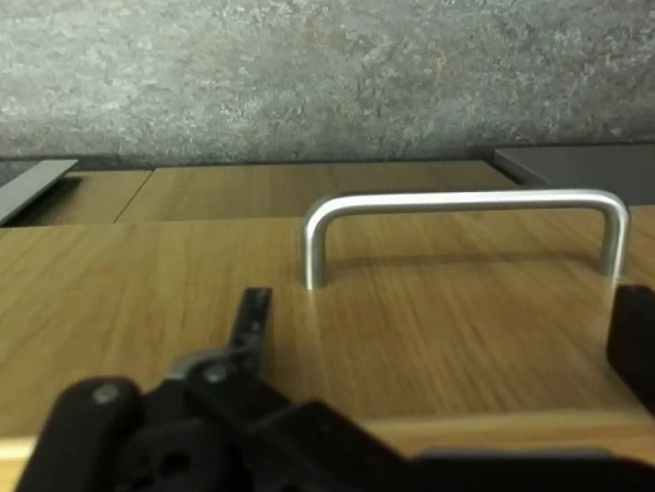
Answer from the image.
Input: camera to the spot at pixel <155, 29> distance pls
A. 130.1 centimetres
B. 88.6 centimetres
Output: B
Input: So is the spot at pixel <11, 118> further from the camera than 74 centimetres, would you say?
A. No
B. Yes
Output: B
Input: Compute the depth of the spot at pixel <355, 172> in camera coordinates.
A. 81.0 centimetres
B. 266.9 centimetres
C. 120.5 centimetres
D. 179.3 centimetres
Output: A
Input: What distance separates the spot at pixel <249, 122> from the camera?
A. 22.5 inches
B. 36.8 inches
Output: B
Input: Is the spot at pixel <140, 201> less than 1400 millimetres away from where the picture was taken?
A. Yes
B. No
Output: A
